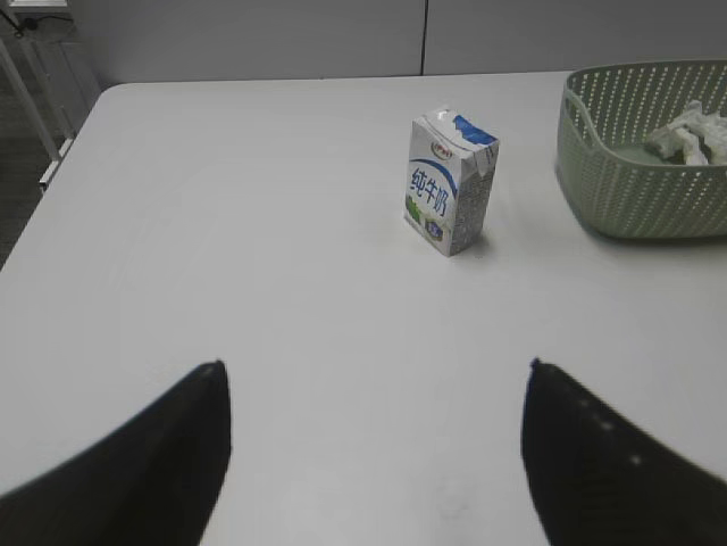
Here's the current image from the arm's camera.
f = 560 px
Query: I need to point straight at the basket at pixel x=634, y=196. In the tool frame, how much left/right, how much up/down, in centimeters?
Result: Right by 21 centimeters, then down by 4 centimeters.
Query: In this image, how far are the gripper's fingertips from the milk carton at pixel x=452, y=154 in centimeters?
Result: 33 centimeters.
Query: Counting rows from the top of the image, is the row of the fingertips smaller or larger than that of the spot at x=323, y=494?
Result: Smaller.
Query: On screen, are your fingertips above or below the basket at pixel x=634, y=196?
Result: Below.
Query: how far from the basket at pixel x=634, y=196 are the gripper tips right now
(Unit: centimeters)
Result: 39 centimeters.
